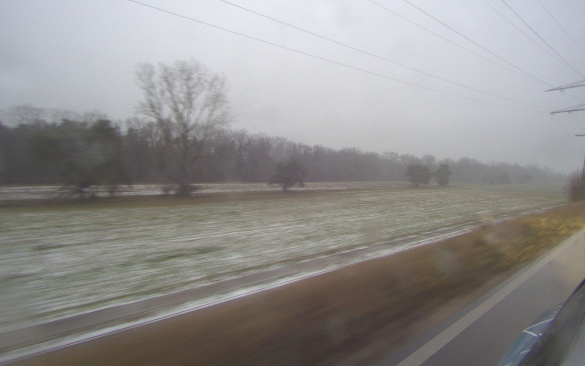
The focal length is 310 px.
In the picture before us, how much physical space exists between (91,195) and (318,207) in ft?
111

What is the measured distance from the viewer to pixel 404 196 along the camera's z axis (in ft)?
227

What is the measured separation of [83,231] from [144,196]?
27.6 metres

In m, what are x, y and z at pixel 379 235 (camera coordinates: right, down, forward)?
(6.92, 4.03, 24.43)

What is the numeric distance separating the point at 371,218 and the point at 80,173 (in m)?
40.1

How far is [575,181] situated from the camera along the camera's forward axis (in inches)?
1402

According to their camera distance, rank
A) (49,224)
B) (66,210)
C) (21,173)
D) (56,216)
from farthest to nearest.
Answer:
(21,173) → (66,210) → (56,216) → (49,224)

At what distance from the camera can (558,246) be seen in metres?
7.40

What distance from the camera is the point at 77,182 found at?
4303cm

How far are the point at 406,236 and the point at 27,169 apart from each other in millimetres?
92693

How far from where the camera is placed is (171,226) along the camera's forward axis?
26550 mm

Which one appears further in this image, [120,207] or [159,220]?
[120,207]

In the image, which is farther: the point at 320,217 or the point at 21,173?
the point at 21,173

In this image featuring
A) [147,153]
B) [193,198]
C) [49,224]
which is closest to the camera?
[49,224]

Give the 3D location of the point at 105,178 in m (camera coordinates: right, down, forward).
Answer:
(-26.17, -0.53, 42.38)

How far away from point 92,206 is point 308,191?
48.5 meters

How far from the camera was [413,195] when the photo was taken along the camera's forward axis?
75.6 m

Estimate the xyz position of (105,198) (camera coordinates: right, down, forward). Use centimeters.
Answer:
(-3023, 242, 4924)

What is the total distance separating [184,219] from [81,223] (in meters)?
8.78

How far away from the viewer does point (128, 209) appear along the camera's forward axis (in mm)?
37584

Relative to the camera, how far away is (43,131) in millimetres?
39152

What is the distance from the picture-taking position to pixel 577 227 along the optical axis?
34.2 feet

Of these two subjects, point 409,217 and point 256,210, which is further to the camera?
point 256,210
